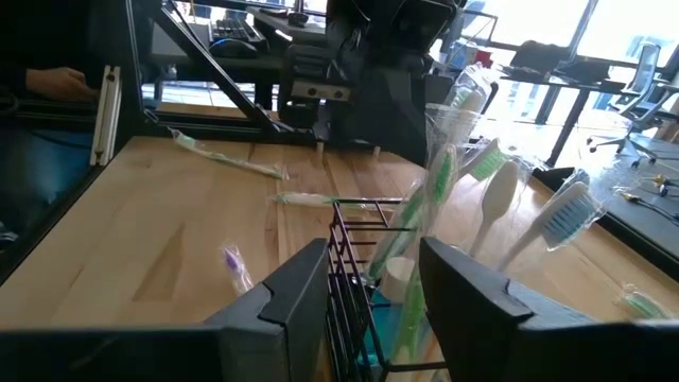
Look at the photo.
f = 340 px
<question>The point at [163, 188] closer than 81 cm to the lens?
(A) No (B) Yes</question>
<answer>(B) Yes</answer>
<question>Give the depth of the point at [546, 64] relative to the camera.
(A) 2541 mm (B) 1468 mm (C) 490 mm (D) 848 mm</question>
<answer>(A) 2541 mm</answer>
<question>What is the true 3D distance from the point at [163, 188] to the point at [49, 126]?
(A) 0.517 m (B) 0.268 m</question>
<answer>(B) 0.268 m</answer>
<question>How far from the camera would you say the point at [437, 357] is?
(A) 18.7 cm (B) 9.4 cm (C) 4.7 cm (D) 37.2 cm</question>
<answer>(A) 18.7 cm</answer>
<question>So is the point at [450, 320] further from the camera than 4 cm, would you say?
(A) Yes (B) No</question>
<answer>(A) Yes</answer>
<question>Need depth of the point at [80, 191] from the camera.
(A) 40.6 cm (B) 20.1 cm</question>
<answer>(A) 40.6 cm</answer>
